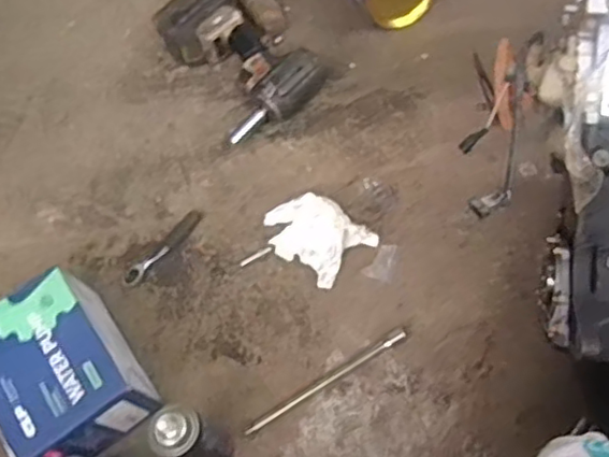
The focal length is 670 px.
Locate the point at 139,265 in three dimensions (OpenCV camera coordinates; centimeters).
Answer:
(-23.9, 5.6, 101.7)

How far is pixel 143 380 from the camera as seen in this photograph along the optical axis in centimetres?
93.8

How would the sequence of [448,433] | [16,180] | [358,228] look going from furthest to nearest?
1. [16,180]
2. [358,228]
3. [448,433]

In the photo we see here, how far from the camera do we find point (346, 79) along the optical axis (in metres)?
1.07

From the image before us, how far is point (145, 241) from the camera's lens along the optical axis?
105.8cm

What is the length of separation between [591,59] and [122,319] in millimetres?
718

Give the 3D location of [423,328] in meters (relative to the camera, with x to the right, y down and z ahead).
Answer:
(0.169, 0.140, 0.911)

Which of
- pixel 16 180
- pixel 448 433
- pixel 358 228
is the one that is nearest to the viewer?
pixel 448 433

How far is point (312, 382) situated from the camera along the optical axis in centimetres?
90.7

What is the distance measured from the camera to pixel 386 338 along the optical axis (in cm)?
89.1

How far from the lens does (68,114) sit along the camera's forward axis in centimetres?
111.8

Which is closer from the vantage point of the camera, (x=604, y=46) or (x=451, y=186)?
(x=604, y=46)

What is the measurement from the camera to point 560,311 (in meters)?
0.70

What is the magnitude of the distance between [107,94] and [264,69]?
282 mm

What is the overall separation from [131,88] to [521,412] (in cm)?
78.8

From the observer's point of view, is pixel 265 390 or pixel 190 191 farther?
pixel 190 191

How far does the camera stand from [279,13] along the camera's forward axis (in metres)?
1.12

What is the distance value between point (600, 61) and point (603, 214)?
156 mm

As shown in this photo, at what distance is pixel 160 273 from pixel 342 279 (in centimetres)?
27.8

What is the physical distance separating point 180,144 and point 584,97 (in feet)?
2.06

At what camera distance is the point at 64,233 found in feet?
3.59

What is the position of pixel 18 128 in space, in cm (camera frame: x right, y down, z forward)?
(-44.4, -15.6, 112.0)
